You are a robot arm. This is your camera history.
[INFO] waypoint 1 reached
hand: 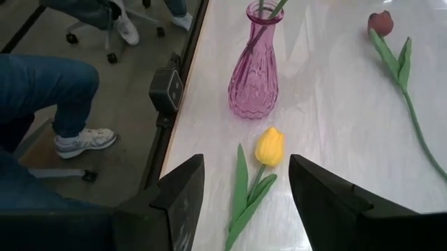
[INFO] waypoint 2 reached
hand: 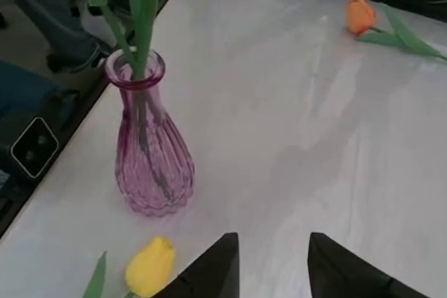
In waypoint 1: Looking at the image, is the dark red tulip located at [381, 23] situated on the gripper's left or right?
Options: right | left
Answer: right
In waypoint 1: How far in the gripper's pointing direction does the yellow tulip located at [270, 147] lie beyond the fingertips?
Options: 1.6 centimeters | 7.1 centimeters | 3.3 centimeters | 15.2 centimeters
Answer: 15.2 centimeters
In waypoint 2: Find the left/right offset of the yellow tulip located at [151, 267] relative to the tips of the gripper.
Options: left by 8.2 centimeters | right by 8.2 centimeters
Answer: left by 8.2 centimeters
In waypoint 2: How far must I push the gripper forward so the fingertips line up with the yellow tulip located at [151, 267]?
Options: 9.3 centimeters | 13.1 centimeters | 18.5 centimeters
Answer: 13.1 centimeters
